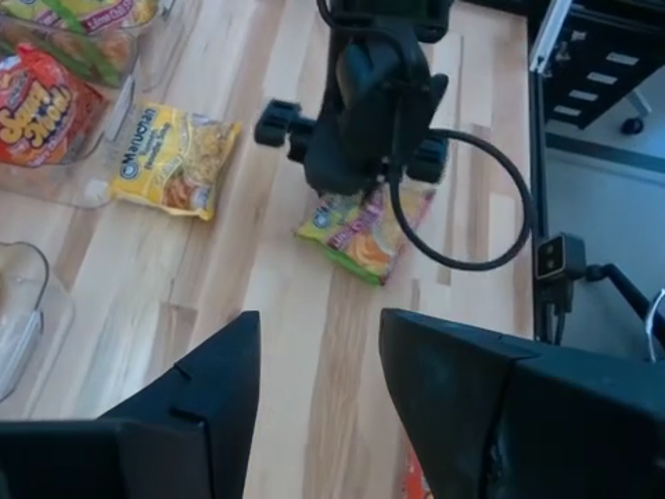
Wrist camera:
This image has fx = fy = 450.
**An arrow drawn on the photo from the yellow packet located at 178,147 to the red-orange packet located at 35,106 points which way horizontally, left or right?**
left

**If someone behind the camera can't find the yellow packet located at 178,147, should I say check to the right or left of the red-orange packet located at 35,106?**
right

